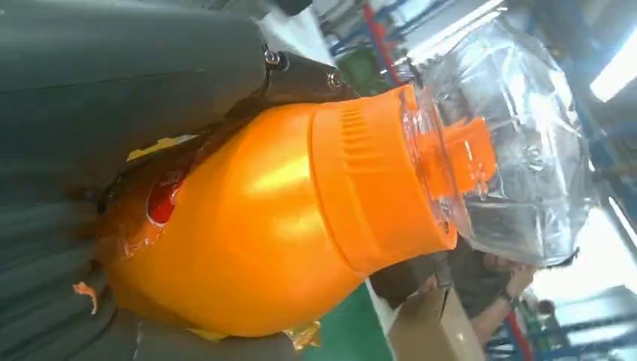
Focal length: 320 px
Query: Depth of the spot at (418,347) from the viewer in centimetres?
Result: Around 66.3cm
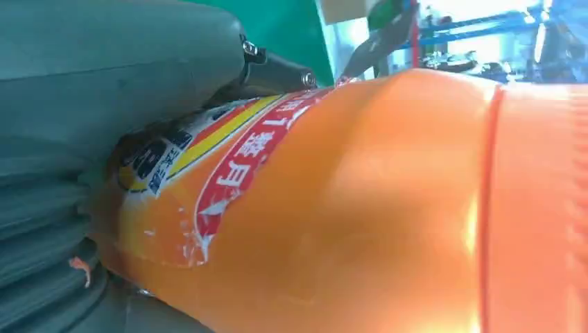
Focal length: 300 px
Query: Depth of the spot at (279,46) from the viewer in centimetres?
Result: Around 58.8cm
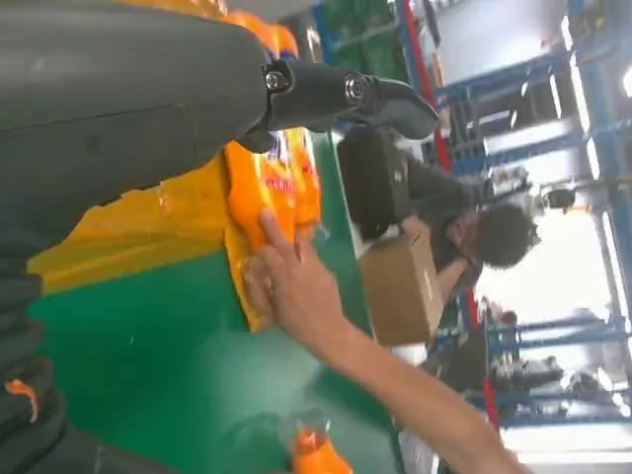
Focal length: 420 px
Query: Depth of the spot at (55,260) from the viewer in centimetres?
Result: Around 28.9cm
